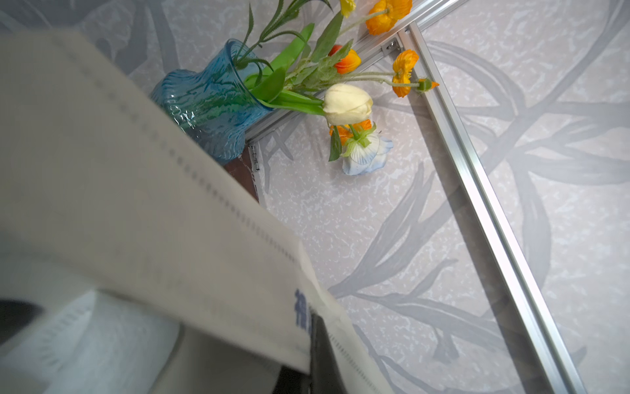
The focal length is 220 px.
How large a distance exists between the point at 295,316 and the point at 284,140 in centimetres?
48.6

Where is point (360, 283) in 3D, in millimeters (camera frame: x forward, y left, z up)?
(425, -101, -152)

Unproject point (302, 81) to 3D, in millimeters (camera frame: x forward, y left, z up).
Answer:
(259, 6, 127)

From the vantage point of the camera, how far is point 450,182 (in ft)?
1.200

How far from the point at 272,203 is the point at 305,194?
9.2cm

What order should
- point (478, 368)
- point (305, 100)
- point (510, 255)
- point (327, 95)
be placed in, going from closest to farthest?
1. point (327, 95)
2. point (305, 100)
3. point (510, 255)
4. point (478, 368)

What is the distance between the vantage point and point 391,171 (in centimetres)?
41.2

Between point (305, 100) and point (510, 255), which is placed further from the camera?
point (510, 255)

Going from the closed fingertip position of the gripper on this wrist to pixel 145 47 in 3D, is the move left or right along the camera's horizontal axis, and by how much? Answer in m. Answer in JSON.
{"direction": "left", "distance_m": 0.241}

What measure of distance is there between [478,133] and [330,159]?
23.7cm

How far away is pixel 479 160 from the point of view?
13.67 inches

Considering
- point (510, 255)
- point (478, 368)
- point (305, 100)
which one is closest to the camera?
point (305, 100)

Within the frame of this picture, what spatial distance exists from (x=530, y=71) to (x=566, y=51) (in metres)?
0.040

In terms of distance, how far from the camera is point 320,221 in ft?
1.550

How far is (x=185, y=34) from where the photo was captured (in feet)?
1.078

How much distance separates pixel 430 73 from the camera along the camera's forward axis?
0.354 metres

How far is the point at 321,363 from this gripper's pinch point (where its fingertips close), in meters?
0.028

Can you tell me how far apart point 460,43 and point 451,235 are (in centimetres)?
29.8

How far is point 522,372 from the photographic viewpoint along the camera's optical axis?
0.308 m

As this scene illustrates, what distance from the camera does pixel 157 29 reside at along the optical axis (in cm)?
31.3

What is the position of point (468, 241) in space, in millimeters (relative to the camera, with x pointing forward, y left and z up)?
(348, -254, -63)

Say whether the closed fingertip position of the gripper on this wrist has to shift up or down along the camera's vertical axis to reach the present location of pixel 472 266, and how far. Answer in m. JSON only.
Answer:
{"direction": "down", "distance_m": 0.049}

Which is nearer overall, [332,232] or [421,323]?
[421,323]

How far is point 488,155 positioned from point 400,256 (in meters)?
0.203

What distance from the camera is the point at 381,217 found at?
1.361ft

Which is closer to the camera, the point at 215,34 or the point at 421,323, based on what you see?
the point at 215,34

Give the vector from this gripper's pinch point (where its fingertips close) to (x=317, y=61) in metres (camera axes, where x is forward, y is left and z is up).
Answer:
(0.165, -0.011, 0.201)
